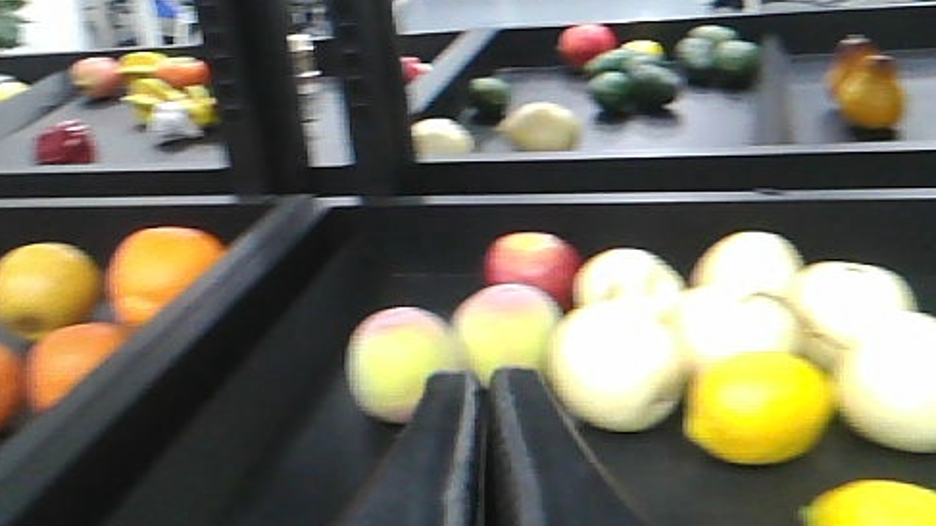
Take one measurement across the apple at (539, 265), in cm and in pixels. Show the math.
Real span ≈ 7.0 cm
Opposite edges: (489, 247), (573, 277)
Span in the image = sqrt((573 - 489)^2 + (277 - 247)^2) = 89 px
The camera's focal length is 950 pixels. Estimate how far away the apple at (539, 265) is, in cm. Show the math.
Depth = focal length * real span / span in the image = 950 * 7.0 / 89 = 74.7 cm
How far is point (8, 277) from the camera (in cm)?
79.4
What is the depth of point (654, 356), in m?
0.593
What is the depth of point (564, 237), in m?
0.842
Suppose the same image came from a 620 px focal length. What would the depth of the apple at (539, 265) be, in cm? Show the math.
Depth = focal length * real span / span in the image = 620 * 7.0 / 89 = 48.8 cm
